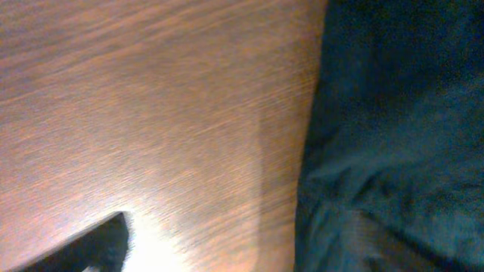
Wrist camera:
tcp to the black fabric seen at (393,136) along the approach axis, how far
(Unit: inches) Looks like 3.6 in.
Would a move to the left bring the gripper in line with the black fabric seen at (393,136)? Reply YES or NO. NO
